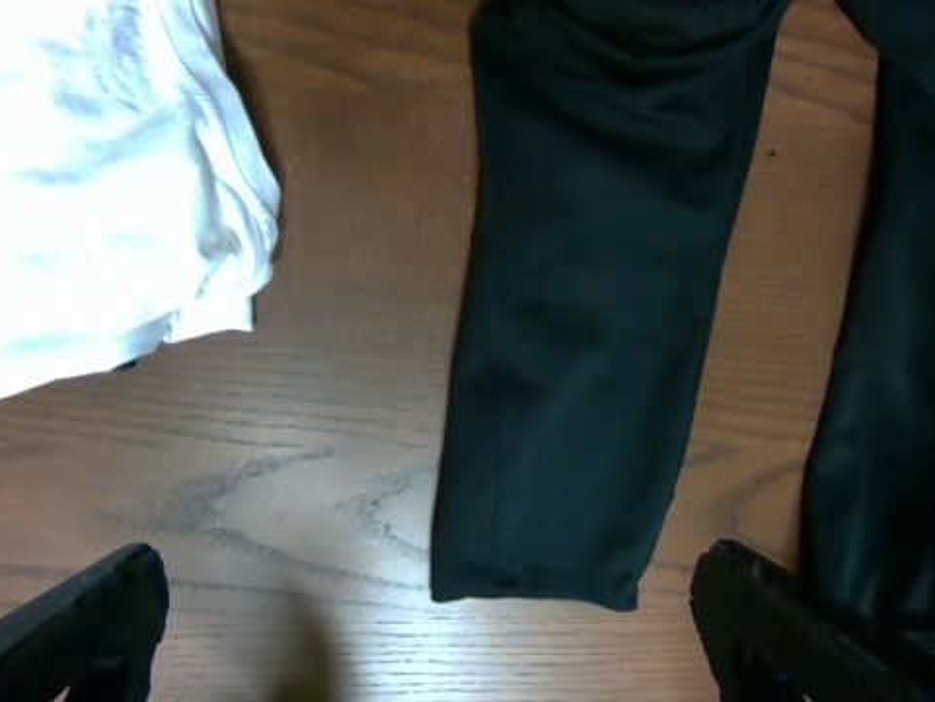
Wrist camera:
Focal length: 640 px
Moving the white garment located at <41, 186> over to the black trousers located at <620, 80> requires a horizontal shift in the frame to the right.
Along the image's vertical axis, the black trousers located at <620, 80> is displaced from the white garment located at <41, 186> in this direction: up.
